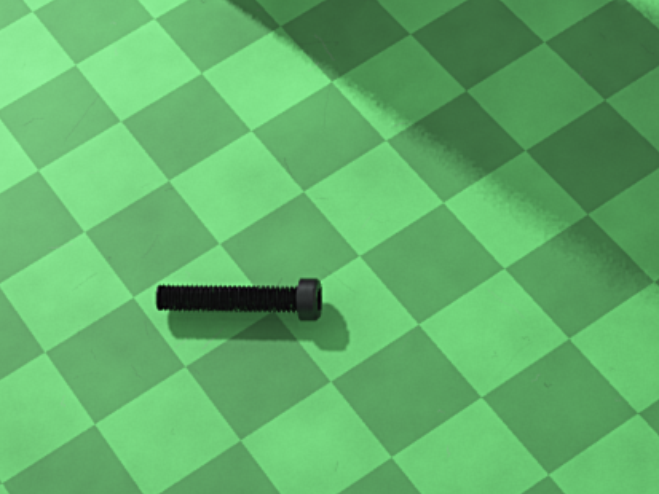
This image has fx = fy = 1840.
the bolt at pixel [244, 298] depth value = 78.9 centimeters
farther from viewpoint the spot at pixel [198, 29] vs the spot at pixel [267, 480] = The spot at pixel [198, 29]
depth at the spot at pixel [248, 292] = 78.9 centimeters
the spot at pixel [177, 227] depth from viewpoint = 83.2 centimeters
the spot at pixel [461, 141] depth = 83.6 centimeters
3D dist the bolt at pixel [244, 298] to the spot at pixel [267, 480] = 8.3 centimeters
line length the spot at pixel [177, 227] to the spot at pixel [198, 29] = 11.8 centimeters
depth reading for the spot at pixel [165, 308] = 79.8 centimeters
